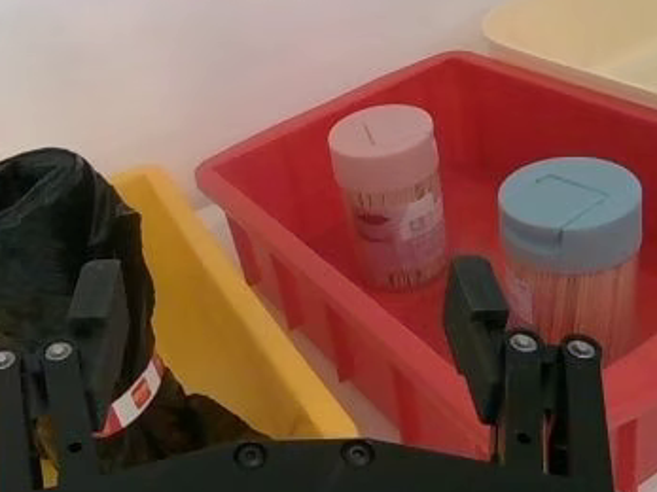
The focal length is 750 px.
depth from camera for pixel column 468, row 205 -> Around 43.3 cm
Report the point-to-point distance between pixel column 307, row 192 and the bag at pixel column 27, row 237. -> Around 25.6 cm
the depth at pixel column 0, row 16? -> Around 39.3 cm
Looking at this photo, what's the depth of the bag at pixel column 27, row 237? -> Around 18.0 cm
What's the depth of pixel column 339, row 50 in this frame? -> Around 49.8 cm
